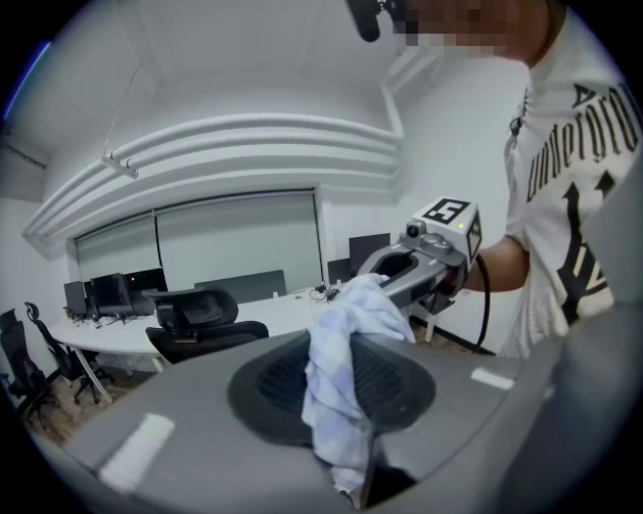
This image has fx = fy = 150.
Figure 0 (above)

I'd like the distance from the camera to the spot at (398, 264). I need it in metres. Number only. 0.20
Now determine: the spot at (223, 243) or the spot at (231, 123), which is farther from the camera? spot at (223, 243)
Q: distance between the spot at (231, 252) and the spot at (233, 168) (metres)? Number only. 0.83
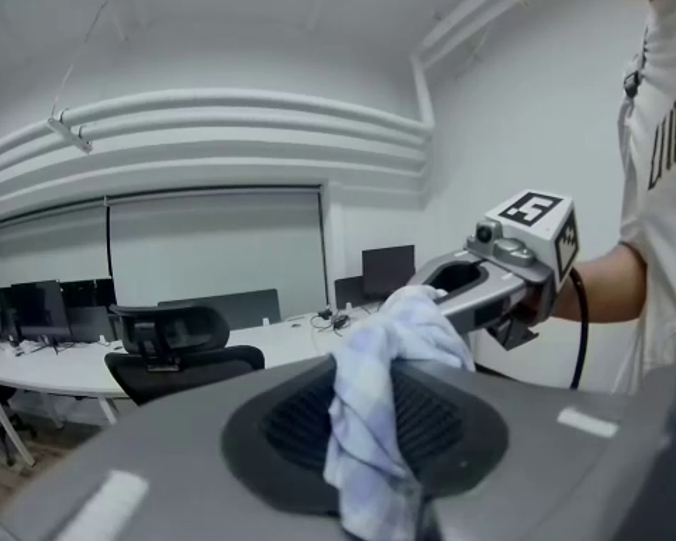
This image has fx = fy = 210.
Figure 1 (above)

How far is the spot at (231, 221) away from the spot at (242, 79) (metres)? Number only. 1.12
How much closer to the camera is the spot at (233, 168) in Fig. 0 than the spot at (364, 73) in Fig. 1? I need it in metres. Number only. 0.35
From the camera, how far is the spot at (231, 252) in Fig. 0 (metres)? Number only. 1.47
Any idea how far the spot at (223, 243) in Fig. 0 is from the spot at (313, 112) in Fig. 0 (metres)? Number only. 1.68
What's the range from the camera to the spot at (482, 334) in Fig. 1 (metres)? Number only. 1.57
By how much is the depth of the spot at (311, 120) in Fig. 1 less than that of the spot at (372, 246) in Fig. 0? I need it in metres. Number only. 0.36
